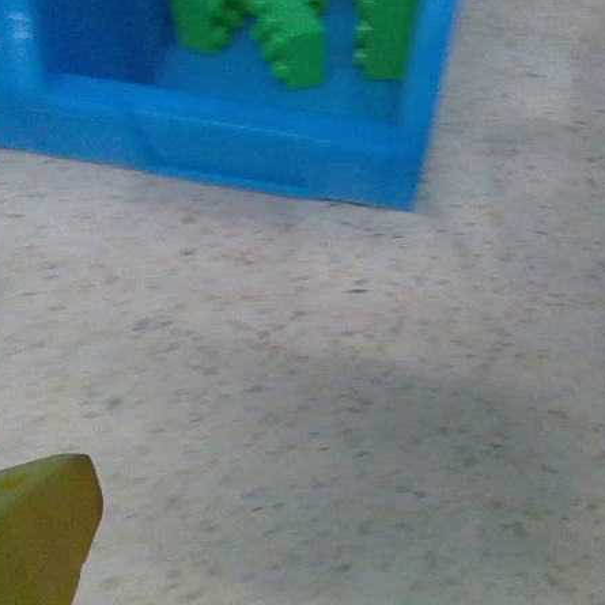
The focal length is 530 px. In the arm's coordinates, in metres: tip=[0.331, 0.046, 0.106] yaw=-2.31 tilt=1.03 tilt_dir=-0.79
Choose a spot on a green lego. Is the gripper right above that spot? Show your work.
Green lego: pixel (290, 33)
Going straight down, the gripper lands at: (335, 546)
Error right in the picture ≈ -0.028 m
Error up in the picture ≈ 0.214 m
Picture right, in the arm's axes = (cos(yaw), sin(yaw)) = (cos(-2.31), sin(-2.31)) = (-0.674, -0.739)
Picture up, in the arm's axes = (-sin(yaw), cos(yaw)) = (0.739, -0.674)
Move = error right * picture right + error up * picture up = -0.028 * (-0.674, -0.739) + 0.214 * (0.739, -0.674) = (0.177, -0.124) m
Goal = tip + move = (0.331, 0.046) + (0.177, -0.124) = (0.508, -0.078) m
Distance to move = sqrt(0.177^2 + (-0.124)^2) = 0.216 m
Lined up (within 0.02 m)? 0.216 >= 0.02, so no
